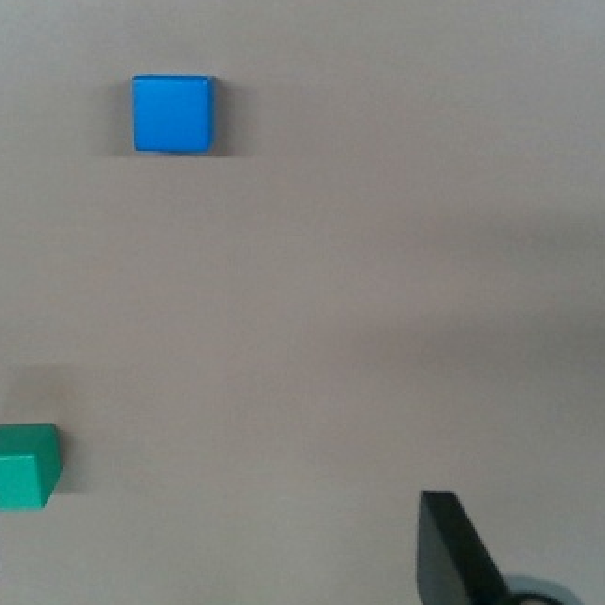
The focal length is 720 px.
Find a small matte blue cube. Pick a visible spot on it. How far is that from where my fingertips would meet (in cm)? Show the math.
Where the fingertips would meet: pixel (214, 509), depth ≈ 16.4 cm
Small matte blue cube: pixel (172, 105), depth ≈ 48.0 cm
Ahead = object depth - fingertip depth = 48.0 - 16.4 = 31.6 cm
Right of the fingertips ≈ -4.9 cm
Down from the fingertips ≈ -15.4 cm
Distance = √(ahead² + right² + down²) = √(31.6² + (-4.9)² + (-15.4)²) = 35.5 cm
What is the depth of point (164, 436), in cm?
59.7
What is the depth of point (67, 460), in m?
0.60
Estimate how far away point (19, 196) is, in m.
0.55
